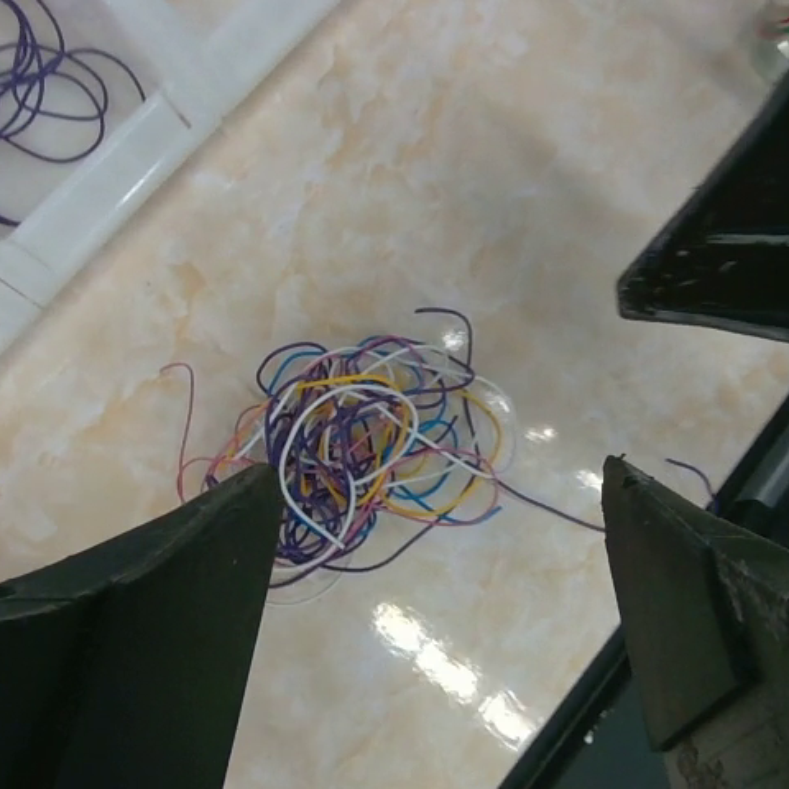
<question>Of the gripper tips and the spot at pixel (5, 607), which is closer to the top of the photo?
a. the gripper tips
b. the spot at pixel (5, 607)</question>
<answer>a</answer>
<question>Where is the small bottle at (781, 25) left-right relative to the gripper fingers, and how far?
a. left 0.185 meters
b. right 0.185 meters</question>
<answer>b</answer>
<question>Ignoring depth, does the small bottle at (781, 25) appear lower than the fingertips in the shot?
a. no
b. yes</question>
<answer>a</answer>
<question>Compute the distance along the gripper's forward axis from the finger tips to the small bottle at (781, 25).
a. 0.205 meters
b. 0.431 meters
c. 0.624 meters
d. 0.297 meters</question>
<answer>d</answer>
